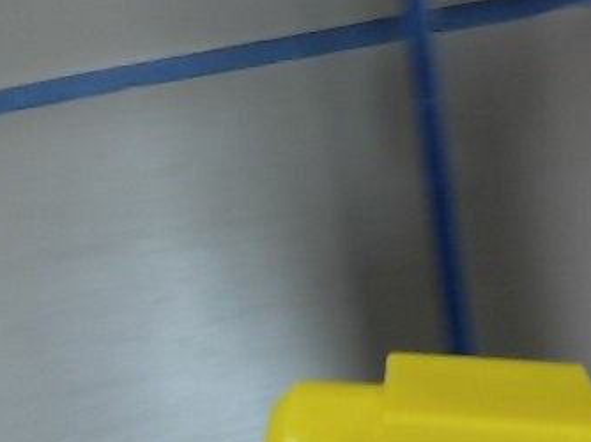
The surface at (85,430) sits 37.4 cm from the camera.
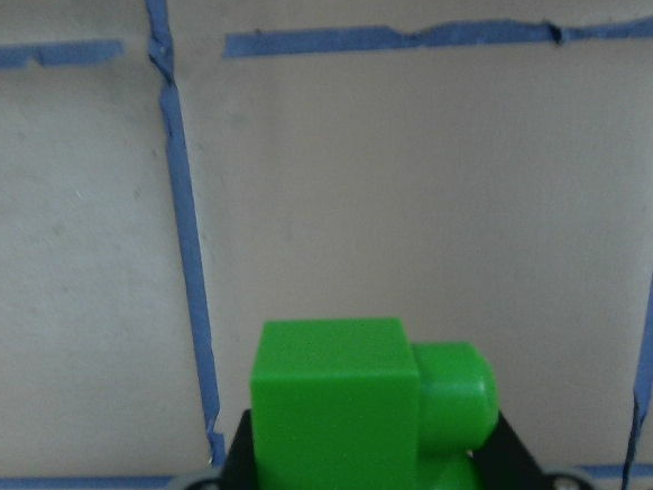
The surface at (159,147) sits 25.0 cm from the camera.
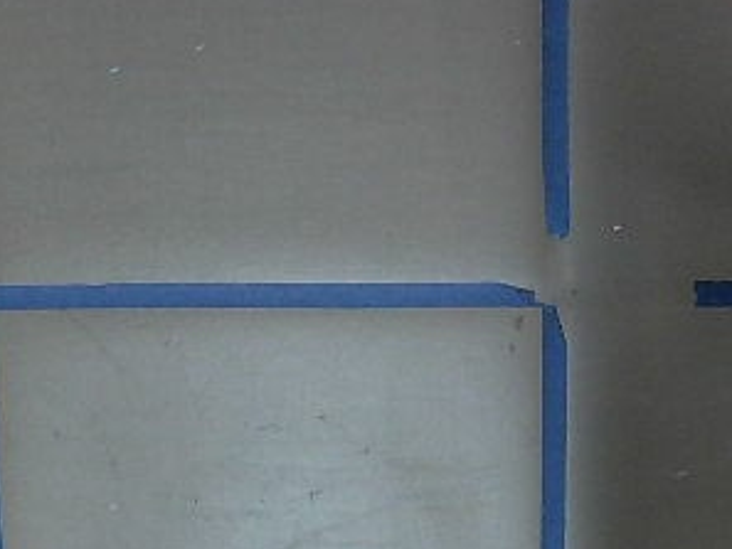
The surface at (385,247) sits 46.5 cm from the camera.
